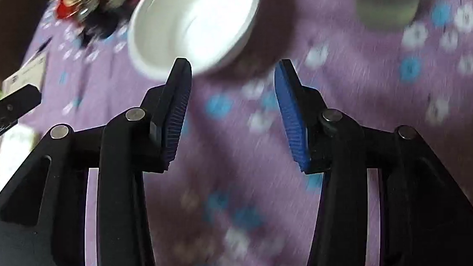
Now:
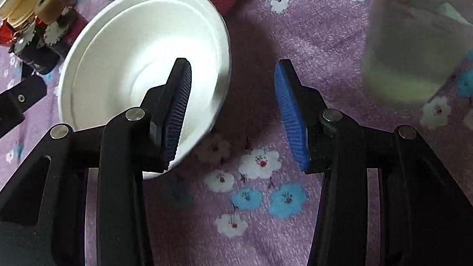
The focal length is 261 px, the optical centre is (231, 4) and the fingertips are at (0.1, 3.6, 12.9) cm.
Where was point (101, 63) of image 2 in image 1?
[162, 15]
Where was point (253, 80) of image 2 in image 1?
[277, 16]
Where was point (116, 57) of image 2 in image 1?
[173, 9]
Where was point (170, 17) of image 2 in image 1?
out of view
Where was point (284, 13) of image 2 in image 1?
out of view
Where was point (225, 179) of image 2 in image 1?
[256, 88]
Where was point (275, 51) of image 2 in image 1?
out of view
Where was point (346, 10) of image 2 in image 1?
out of view
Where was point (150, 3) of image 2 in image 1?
out of view
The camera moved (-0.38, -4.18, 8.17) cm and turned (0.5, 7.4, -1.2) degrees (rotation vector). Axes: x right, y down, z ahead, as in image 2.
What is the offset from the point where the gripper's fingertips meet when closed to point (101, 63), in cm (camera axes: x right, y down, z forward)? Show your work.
In image 1: (162, 15)
Lens distortion: too large to triangulate
Depth by eye: about 20.9 cm
Right of the camera: about -11.7 cm
Down from the camera: about 5.2 cm
From the fingertips = (right, down, depth) - fingertips = (-11.7, 5.2, 20.9) - (0.1, 3.6, 12.9) = (-11.8, 1.6, 8.0) cm
Between the fingers? no
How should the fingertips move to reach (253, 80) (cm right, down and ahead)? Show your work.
In image 1: (277, 16)
Lens distortion: small
Corrected for the turn = (277, 16) rotated by (-0.5, -7.4, 1.2) degrees = (243, 19)
Parallax in y = 19 - 80 = -61 px
Pixels from centre = 19 - 4 = 15 px
Depth = (focal length * move down - pixels from centre * move ahead) / parallax = (261 * (-4.18) - 15 * 8.17) / (-61) = (-1090.98 - 122.55) / (-61) = -1213.53 / (-61) = 19.9 cm
Right of the camera: about 1.7 cm
Down from the camera: about 6.0 cm
From the fingertips = (right, down, depth) - fingertips = (1.7, 6.0, 19.9) - (0.1, 3.6, 12.9) = (1.6, 2.4, 7.0) cm
Between the fingers? no
